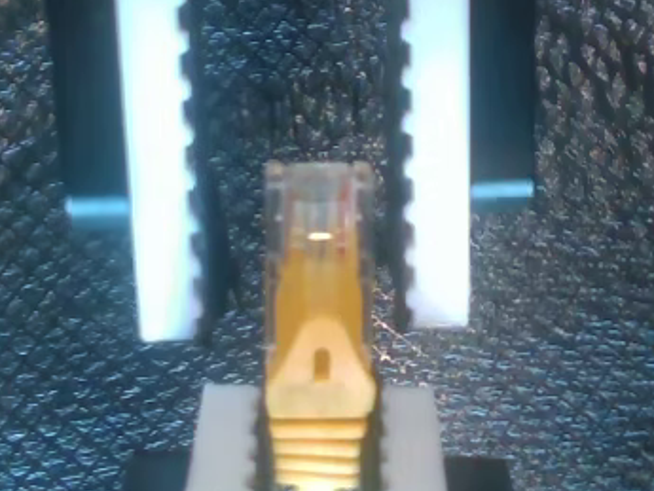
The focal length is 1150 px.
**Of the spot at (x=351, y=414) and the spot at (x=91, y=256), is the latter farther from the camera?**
Yes.

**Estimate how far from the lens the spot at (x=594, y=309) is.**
17.4 inches or so.

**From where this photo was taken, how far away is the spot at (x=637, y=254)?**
The camera is 17.5 inches from the spot at (x=637, y=254).

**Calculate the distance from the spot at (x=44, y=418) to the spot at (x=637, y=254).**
Roughly 9.1 inches.

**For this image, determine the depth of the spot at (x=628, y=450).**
17.4 inches from the camera.

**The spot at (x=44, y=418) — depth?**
Around 17.1 inches.

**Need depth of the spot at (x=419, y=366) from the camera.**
The depth is 17.3 inches.

